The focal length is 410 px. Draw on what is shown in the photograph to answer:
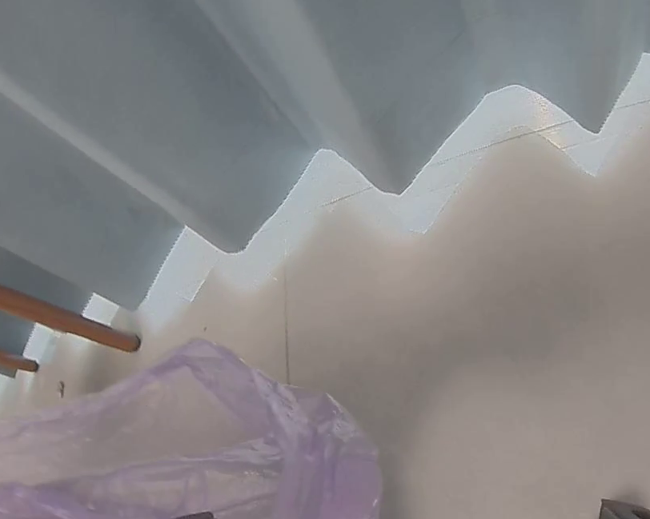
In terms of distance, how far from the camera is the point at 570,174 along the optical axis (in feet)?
1.192

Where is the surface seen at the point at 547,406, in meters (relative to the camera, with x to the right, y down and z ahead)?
(0.173, 0.114, 0.279)

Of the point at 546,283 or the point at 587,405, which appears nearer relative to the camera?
the point at 587,405

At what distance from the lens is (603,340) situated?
0.278 m

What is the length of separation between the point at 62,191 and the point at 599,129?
56.7cm

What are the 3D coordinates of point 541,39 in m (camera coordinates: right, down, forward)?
(0.178, -0.198, 0.310)

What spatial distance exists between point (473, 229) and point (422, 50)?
0.173 metres

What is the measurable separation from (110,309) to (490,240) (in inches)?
22.98

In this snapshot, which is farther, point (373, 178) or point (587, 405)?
point (373, 178)

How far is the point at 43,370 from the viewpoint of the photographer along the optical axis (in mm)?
721

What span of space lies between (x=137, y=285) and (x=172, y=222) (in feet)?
0.321

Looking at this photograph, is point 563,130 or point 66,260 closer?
point 563,130

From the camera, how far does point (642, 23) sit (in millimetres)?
287

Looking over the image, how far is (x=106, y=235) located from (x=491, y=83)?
48.0 cm

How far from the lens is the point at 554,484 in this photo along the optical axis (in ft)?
0.817

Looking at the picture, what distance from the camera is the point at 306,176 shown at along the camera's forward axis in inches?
21.86

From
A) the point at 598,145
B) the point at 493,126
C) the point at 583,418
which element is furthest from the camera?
the point at 493,126

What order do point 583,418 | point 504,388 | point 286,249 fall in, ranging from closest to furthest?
point 583,418, point 504,388, point 286,249

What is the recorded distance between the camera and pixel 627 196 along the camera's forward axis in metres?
0.322

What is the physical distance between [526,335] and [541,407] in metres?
0.063

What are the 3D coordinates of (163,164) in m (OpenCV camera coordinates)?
(-0.153, -0.090, 0.388)

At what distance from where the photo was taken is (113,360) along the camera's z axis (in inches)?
23.75

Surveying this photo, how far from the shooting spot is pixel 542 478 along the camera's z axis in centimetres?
25.6
